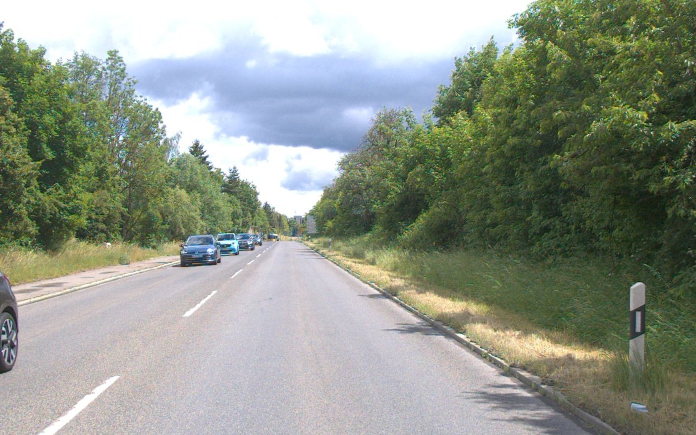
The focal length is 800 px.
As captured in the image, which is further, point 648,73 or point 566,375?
point 648,73

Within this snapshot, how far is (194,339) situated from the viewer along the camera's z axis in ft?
37.0

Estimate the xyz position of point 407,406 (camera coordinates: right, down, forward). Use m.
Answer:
(0.53, 1.61, 7.16)

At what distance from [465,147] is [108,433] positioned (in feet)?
92.5

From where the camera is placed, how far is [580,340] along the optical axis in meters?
12.3

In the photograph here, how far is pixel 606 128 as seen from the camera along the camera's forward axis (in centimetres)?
1177

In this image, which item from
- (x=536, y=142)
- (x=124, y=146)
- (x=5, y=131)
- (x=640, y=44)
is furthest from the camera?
(x=124, y=146)

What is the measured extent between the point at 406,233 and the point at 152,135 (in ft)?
91.3

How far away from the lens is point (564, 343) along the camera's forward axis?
450 inches

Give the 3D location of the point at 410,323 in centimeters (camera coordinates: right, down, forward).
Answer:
(108, 173, 1374)

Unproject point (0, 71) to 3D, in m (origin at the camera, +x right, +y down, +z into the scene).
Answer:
(-16.37, -6.59, 37.05)

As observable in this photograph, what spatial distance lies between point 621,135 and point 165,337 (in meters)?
7.88

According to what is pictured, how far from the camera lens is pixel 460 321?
41.2ft

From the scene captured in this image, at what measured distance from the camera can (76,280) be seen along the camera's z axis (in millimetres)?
27245

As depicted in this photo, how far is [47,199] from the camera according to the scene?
36.0 metres

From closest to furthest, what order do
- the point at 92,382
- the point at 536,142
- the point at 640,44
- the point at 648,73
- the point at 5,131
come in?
the point at 92,382, the point at 648,73, the point at 640,44, the point at 536,142, the point at 5,131

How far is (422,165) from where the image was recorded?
40.6 m

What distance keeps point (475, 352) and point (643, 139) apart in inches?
158

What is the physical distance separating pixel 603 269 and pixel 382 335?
743 centimetres

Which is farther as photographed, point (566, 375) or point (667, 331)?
point (667, 331)

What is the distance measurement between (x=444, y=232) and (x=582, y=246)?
1736 centimetres

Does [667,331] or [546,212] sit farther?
[546,212]

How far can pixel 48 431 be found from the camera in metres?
6.06
